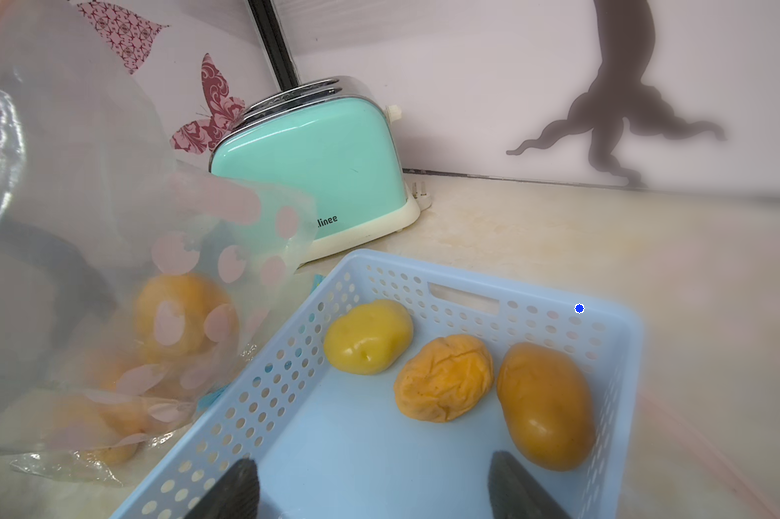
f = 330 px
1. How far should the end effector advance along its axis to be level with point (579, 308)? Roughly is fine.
Roughly 145 millimetres
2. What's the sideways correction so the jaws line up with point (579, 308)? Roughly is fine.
146 millimetres right
